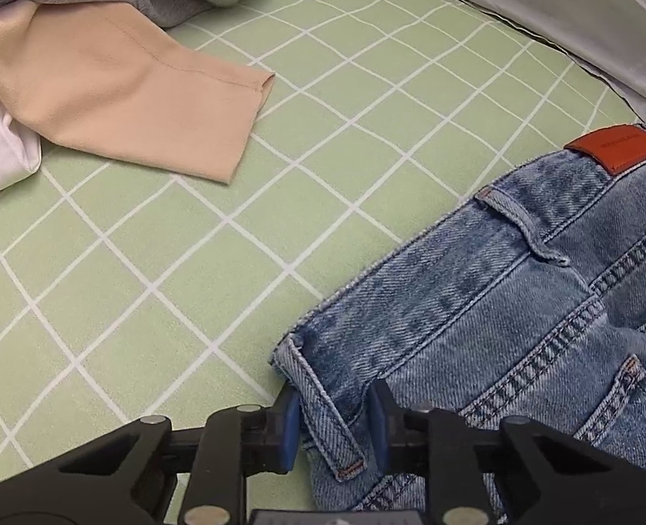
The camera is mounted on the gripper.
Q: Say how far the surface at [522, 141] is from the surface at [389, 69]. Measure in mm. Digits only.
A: 94
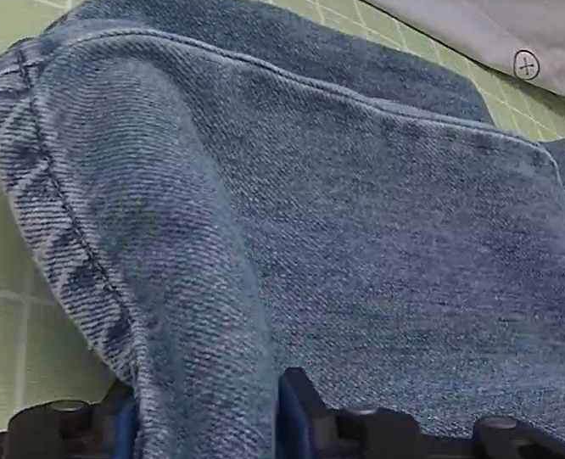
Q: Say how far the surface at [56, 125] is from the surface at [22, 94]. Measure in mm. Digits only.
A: 13
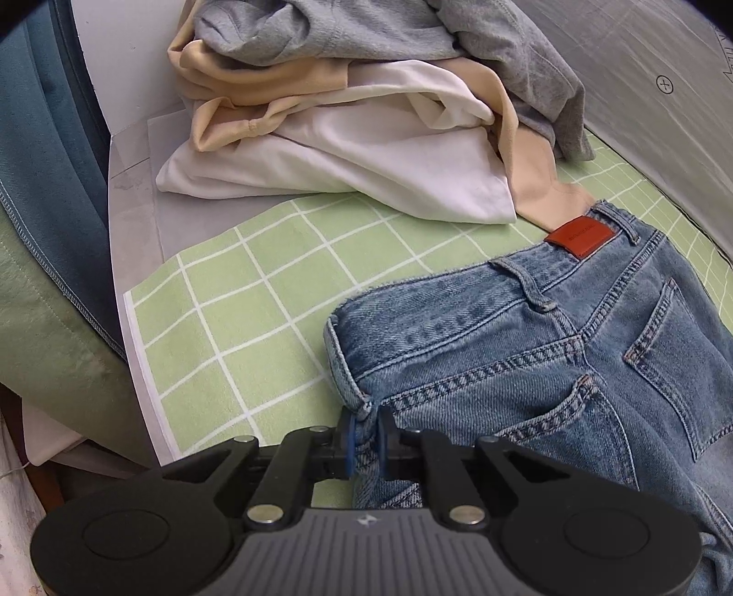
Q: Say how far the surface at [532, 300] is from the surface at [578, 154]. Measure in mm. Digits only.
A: 221
